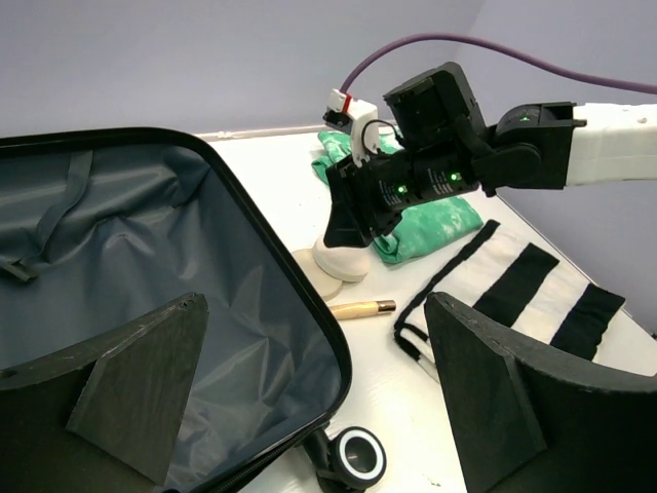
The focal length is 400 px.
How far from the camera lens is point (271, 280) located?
0.448m

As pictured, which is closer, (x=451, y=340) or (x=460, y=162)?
(x=451, y=340)

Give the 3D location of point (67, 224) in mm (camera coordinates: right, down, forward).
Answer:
(-311, -33, 468)

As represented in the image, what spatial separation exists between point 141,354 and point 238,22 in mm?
663

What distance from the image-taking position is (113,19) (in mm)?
535

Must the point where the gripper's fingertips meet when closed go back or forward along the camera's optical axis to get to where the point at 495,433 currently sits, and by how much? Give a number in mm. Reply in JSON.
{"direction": "back", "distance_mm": 62}

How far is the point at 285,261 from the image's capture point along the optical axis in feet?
1.410

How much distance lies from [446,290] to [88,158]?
504mm

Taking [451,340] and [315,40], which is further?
[315,40]

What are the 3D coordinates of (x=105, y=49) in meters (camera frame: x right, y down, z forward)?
(-0.317, -0.284, 0.557)

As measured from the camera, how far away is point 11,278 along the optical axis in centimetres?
43.5

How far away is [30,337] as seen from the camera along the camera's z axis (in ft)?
1.321

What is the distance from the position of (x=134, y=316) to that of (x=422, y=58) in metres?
0.807

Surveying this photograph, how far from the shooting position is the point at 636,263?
747 mm

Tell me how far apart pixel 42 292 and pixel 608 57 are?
3.118 feet

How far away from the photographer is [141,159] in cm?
51.9

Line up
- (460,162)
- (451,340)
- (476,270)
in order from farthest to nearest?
(476,270), (460,162), (451,340)

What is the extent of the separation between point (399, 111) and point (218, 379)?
0.326m

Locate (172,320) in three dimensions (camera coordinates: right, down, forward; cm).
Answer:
(-4.6, 2.0, 11.7)

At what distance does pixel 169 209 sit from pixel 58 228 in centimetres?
13.9

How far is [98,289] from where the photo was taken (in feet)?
1.492

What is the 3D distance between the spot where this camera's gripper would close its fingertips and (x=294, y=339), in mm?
291

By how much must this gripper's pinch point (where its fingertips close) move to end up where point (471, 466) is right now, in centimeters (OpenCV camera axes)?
(4.2, 3.9, -4.7)

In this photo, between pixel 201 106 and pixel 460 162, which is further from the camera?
pixel 201 106

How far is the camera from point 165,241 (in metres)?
0.530

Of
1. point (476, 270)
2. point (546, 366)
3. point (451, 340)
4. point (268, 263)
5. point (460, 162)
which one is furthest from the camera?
point (476, 270)

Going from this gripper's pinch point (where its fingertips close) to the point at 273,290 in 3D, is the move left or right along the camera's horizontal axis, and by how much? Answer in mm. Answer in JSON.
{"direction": "left", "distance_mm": 58}
